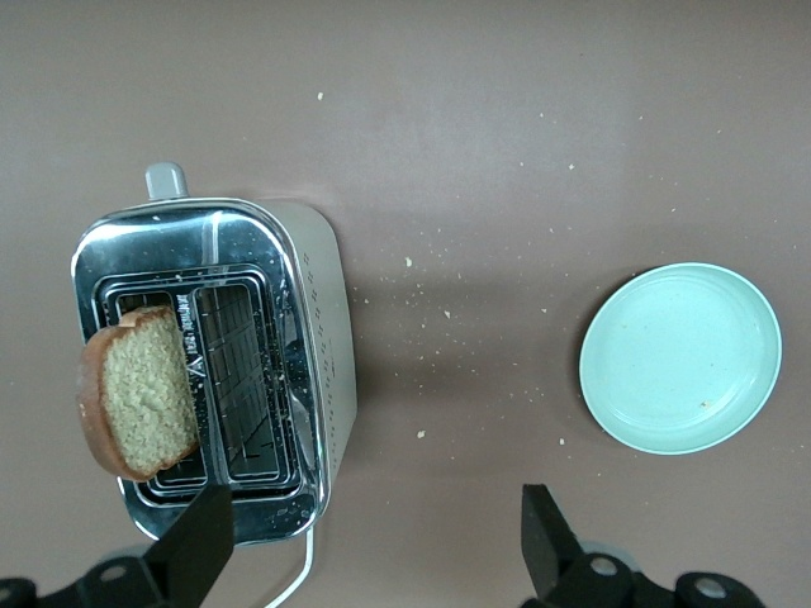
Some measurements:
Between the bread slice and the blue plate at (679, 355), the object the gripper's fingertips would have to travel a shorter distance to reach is the bread slice.
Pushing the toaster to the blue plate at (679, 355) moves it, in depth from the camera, farther
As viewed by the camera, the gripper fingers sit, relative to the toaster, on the right.
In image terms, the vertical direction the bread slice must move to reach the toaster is up.
